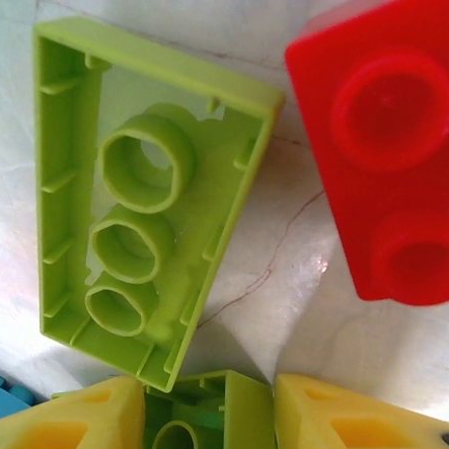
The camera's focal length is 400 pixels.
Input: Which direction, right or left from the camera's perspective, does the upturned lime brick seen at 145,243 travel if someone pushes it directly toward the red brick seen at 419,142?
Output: Right
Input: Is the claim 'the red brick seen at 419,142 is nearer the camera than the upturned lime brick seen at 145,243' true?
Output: Yes
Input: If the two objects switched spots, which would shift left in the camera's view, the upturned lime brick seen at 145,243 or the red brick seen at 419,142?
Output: The red brick
